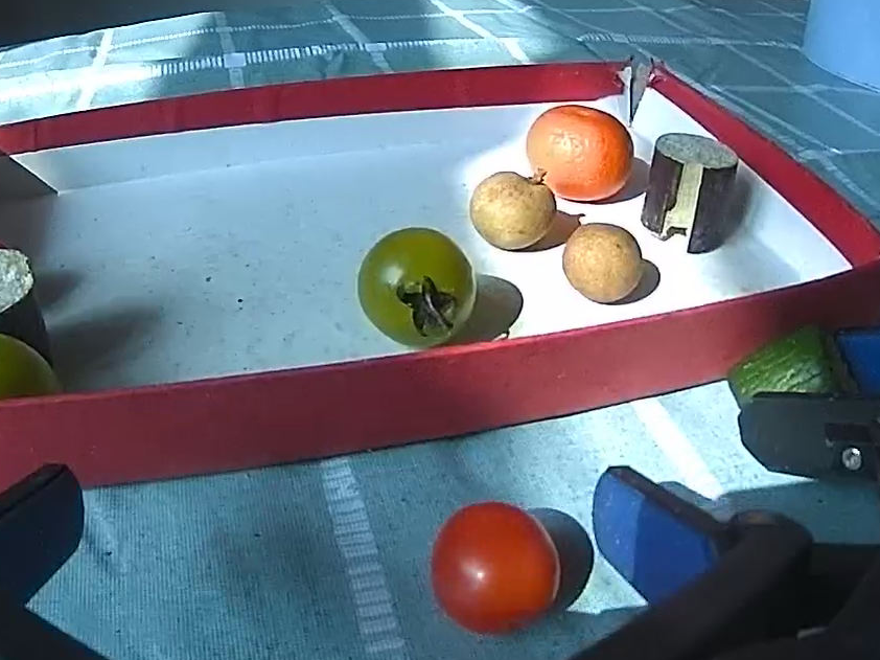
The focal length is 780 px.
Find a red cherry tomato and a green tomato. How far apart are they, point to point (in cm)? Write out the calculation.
Red cherry tomato: pixel (491, 556), depth ≈ 14.4 cm
Green tomato: pixel (415, 287), depth ≈ 21.2 cm
Difference in the image plane ≈ 5.3 cm
Depth difference = 21.2 − 14.4 = 6.8 cm
Distance = √(difference in the image plane² + depth difference²) = √(5.3² + 6.8²) = 8.6 cm
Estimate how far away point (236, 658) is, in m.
0.147
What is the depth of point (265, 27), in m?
0.559
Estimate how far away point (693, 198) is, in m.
0.263
